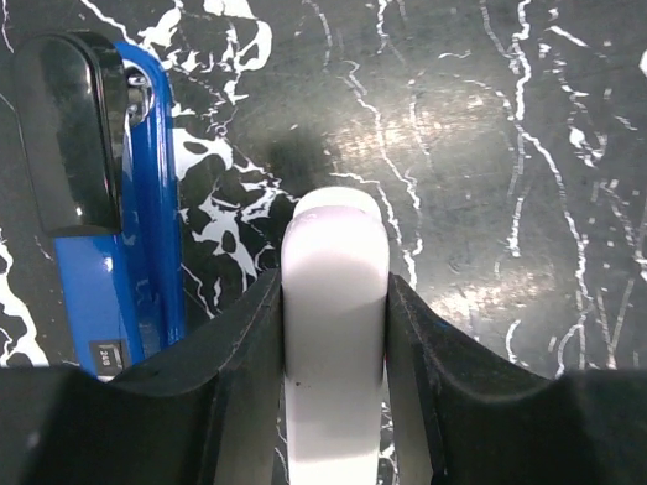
TCP lateral offset to the blue stapler near 93,100:
7.3 cm left.
forward fingertip travel left to the blue stapler near 93,100:
4.0 cm.
